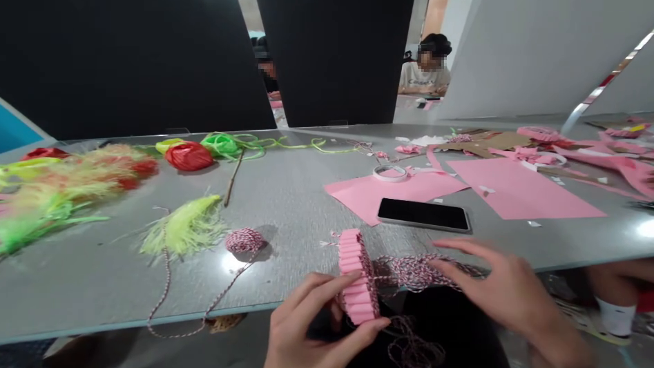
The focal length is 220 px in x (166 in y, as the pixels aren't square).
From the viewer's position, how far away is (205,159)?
2.199 ft

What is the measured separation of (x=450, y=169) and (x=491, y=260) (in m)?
0.448

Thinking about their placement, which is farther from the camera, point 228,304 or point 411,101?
point 411,101

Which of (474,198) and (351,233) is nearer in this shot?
(351,233)

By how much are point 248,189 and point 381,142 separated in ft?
1.703

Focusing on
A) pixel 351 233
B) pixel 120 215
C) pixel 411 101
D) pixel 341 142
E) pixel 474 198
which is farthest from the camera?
pixel 411 101

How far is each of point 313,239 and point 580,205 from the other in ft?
1.937

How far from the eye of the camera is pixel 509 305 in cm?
17.6

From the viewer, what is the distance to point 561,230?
1.175 ft

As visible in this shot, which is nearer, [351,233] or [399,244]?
[351,233]

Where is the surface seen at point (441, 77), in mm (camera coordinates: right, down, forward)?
(1024, -1260, 1906)

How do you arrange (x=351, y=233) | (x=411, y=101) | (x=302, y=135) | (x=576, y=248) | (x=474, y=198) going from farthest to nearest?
(x=411, y=101)
(x=302, y=135)
(x=474, y=198)
(x=576, y=248)
(x=351, y=233)

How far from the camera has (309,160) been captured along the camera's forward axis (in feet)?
2.270

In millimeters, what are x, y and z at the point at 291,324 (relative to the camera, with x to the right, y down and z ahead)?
(-29, 157, 179)

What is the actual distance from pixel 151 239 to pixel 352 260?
0.387 meters

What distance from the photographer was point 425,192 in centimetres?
48.6

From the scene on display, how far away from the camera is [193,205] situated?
1.557 ft

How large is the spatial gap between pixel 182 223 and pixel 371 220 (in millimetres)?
351

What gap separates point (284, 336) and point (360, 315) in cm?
6.8

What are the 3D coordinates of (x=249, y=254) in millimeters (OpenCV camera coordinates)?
(-122, 151, 357)

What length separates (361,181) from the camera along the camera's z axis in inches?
21.52

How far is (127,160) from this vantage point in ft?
2.164

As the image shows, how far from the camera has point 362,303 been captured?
0.193 metres
